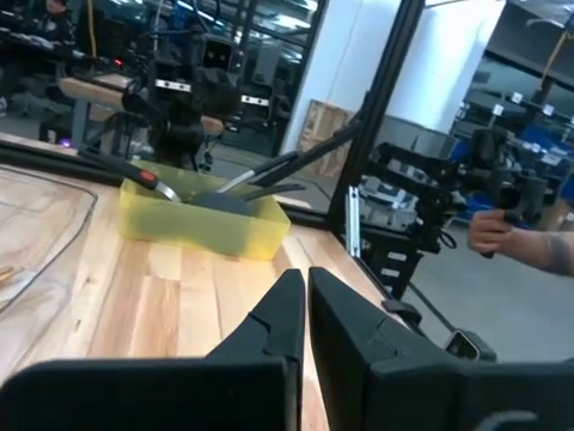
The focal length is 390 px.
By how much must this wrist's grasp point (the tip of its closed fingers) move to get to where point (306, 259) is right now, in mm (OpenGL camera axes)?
(27, -56, -569)

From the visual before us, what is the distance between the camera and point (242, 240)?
0.608 m

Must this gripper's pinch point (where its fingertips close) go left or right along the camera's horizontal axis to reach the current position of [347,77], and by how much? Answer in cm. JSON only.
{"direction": "right", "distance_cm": 61.1}

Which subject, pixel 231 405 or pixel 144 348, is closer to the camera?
pixel 231 405

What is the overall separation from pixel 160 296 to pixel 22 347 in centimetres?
15.2

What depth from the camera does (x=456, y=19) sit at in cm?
370.7

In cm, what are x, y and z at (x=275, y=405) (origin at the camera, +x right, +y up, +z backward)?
(-0.1, -1.7, -3.5)

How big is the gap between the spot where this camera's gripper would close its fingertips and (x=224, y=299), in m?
0.392

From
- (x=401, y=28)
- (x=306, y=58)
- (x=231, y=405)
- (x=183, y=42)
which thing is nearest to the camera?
(x=231, y=405)

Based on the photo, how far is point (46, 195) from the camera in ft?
1.987

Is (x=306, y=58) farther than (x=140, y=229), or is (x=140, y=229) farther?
(x=306, y=58)

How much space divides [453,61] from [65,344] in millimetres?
4242

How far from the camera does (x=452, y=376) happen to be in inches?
1.50

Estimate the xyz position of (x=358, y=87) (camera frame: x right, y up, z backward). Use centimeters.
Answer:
(73.9, 133.1, -408.4)

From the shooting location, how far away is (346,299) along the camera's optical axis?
0.270 ft

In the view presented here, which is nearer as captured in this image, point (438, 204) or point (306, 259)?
point (306, 259)

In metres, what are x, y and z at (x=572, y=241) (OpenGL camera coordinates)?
(0.504, -0.046, -0.697)

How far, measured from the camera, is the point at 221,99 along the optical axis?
54.0 centimetres

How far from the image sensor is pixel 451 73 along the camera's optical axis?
384.2cm

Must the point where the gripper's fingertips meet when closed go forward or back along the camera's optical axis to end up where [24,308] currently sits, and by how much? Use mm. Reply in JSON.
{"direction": "forward", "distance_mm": 253}

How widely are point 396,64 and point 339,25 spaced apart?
3512 mm

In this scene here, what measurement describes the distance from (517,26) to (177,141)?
462.8 centimetres

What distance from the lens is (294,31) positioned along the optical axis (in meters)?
3.858

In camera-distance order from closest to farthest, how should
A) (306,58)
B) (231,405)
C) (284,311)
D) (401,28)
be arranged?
(231,405)
(284,311)
(401,28)
(306,58)

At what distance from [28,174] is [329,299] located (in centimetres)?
75.0

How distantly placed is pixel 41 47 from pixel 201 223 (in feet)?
11.541

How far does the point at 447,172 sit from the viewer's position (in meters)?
0.847
